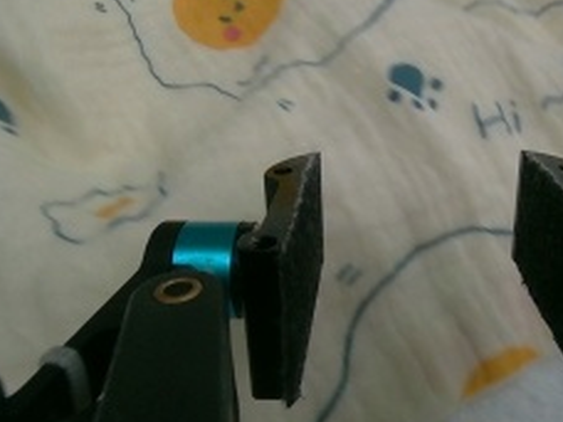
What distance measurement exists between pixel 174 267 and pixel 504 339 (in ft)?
0.263

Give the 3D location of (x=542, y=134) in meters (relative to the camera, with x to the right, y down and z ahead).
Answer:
(0.077, -0.022, 0.148)

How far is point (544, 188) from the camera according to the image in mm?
85

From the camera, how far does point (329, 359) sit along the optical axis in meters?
0.121

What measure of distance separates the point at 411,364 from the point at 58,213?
3.37 inches

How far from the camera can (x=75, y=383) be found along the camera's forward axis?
0.216ft

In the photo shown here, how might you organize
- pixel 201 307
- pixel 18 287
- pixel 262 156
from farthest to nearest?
pixel 262 156 > pixel 18 287 > pixel 201 307

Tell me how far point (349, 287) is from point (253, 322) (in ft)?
0.131

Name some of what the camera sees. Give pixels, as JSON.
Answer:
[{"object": "cream cloth", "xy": [485, 117]}]

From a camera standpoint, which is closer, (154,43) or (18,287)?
(18,287)

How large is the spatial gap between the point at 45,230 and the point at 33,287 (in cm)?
1.6

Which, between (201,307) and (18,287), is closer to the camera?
(201,307)

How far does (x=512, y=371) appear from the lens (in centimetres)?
11.6

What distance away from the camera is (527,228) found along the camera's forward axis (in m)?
0.092

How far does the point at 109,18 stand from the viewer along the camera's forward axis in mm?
172

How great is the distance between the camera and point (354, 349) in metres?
0.122

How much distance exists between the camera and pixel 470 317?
12.2 cm

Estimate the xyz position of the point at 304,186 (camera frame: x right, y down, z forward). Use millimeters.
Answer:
(4, -4, 89)
